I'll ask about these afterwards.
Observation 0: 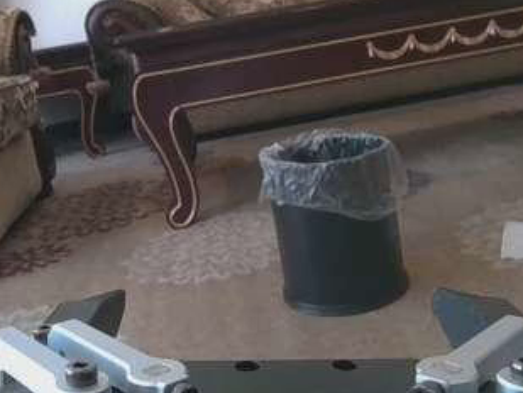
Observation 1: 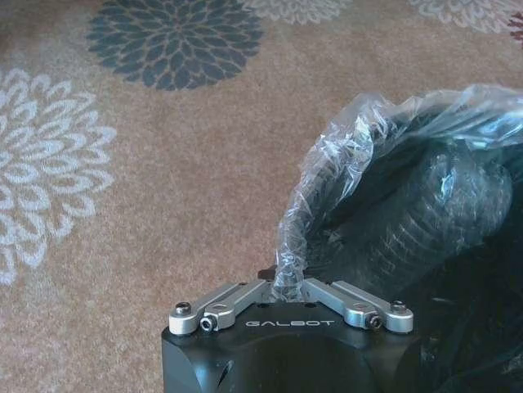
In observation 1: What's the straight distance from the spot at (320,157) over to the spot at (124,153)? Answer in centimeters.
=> Somewhere around 47 cm.
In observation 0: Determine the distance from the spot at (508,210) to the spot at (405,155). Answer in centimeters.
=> 64 cm
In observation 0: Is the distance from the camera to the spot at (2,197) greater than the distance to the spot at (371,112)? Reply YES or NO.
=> NO.
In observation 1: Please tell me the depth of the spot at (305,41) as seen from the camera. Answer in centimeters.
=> 73 cm or so.
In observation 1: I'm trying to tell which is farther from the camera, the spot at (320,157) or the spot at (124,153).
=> Looks like the spot at (124,153).
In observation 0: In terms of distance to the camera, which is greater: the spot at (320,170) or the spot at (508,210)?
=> The spot at (508,210), it's more distant.
